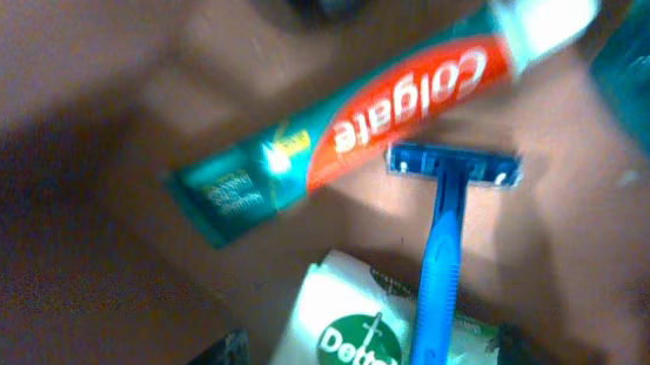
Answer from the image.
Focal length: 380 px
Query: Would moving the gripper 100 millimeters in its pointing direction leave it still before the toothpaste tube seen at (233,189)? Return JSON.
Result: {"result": false}
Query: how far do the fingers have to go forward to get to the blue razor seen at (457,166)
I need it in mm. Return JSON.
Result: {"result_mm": 43}
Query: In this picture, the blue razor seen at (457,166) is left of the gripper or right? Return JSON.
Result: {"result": "right"}
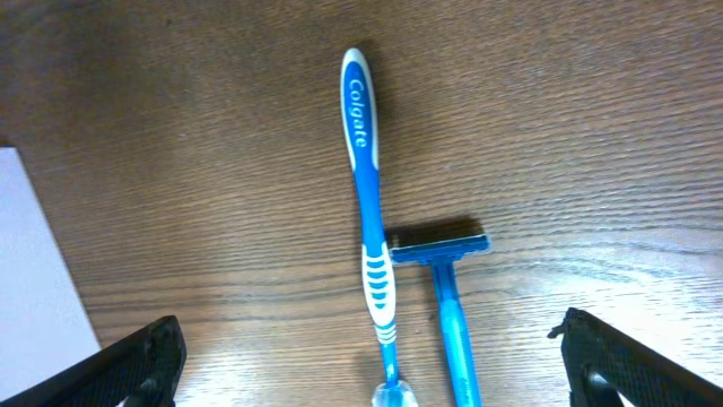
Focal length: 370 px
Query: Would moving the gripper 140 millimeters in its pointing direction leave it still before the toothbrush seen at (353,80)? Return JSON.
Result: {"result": false}
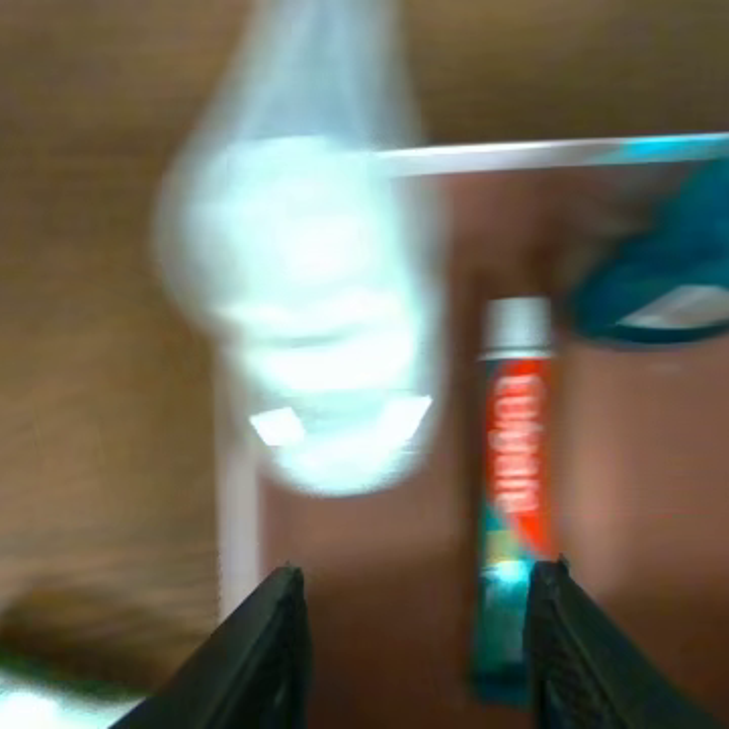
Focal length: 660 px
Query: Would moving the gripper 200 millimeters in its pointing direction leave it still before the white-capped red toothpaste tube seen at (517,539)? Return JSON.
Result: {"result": false}
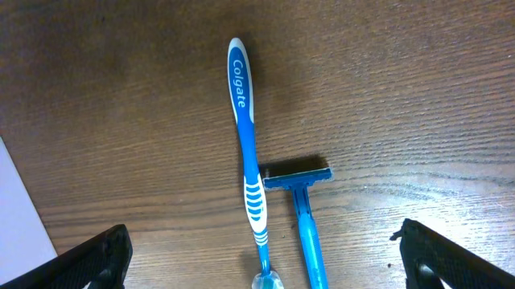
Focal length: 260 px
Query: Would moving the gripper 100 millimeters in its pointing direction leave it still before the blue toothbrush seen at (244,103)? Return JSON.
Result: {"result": false}
